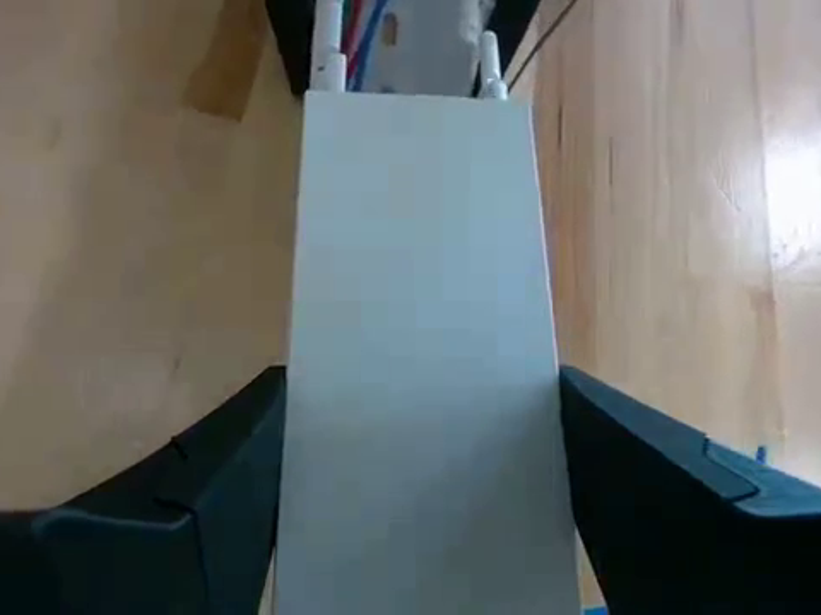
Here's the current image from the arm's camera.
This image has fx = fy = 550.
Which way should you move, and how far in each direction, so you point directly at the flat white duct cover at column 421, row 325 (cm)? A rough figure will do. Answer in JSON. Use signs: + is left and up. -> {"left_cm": 0, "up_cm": 2}
